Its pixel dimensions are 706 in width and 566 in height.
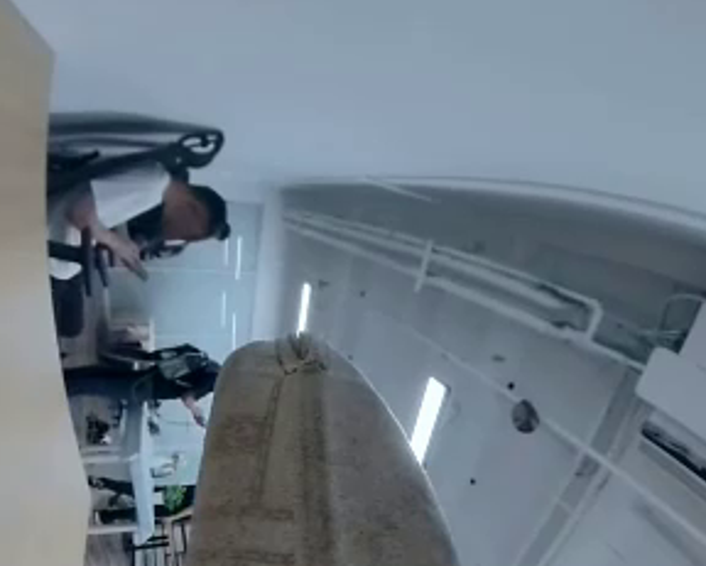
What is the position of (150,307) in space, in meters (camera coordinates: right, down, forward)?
(-2.852, 0.228, 4.905)

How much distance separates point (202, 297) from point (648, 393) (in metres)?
5.215

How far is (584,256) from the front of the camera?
2.400 metres

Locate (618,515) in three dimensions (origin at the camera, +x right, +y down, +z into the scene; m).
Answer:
(1.755, 1.359, 1.753)

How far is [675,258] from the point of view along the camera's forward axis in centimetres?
163.5

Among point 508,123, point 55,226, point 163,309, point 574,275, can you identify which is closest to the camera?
point 508,123

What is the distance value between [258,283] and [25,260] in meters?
5.117

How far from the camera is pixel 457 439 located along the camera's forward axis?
10.869 feet

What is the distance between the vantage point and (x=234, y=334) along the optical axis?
549.8cm

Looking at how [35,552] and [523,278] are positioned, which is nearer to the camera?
[35,552]

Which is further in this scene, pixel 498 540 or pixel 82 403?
pixel 82 403

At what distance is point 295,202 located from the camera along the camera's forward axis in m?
5.528

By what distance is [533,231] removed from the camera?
2.621m

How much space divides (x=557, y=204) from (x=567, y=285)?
0.801 meters

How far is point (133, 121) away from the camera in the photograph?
1.287 m

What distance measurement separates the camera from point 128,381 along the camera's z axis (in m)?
2.353

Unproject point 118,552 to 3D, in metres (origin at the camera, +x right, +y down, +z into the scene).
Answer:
(-3.153, 3.333, 3.440)

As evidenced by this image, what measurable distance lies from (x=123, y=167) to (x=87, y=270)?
1.251 feet

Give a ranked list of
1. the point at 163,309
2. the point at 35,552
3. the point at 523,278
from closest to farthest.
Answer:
1. the point at 35,552
2. the point at 523,278
3. the point at 163,309

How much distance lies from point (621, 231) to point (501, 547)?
267.3cm

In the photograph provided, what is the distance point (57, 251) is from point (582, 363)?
9.788 feet

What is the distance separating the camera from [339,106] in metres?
0.977

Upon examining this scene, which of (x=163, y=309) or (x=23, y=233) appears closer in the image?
(x=23, y=233)
